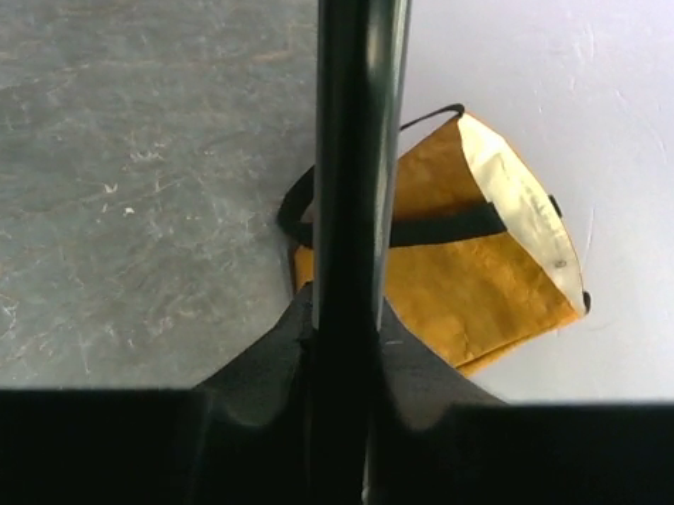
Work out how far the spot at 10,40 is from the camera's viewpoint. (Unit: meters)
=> 0.425 meters.
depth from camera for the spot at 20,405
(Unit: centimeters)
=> 3.5 centimeters.
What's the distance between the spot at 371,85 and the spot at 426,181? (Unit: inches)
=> 18.6 inches.
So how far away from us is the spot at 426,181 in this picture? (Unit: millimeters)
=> 539 millimeters.
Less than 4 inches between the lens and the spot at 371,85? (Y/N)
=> Y.
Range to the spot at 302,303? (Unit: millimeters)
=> 126 millimeters.
